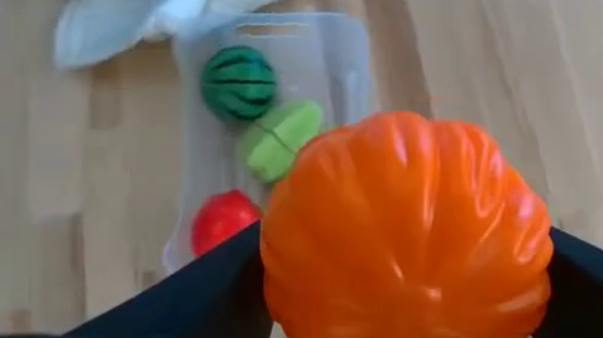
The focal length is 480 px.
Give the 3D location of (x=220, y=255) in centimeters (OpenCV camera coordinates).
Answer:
(-1.4, 1.5, 8.6)

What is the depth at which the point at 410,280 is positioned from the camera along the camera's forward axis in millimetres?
75

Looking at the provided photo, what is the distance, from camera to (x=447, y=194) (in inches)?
2.94

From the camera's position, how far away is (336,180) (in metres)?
0.077

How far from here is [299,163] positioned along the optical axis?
8.4 centimetres

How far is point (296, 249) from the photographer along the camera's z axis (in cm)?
7.9

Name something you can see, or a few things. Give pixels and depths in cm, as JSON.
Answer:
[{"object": "red produce", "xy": [223, 220], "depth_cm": 35.4}, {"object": "light-green leafy produce", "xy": [279, 140], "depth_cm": 37.2}, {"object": "container", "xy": [345, 54], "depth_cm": 43.3}, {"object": "round green produce", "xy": [236, 82], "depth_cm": 37.7}]

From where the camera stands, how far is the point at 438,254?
0.244 feet

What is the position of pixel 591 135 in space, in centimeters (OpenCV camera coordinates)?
(26.1, -3.0, 40.5)

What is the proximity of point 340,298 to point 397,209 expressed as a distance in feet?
0.056

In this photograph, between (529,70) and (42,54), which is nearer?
(529,70)

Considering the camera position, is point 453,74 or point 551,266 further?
point 453,74

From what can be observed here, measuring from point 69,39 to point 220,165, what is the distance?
0.167 meters

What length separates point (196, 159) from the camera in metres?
0.423

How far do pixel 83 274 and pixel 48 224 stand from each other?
0.172ft

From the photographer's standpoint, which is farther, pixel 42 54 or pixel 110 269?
pixel 42 54

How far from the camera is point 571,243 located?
8.3 cm

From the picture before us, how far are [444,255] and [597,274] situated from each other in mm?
24
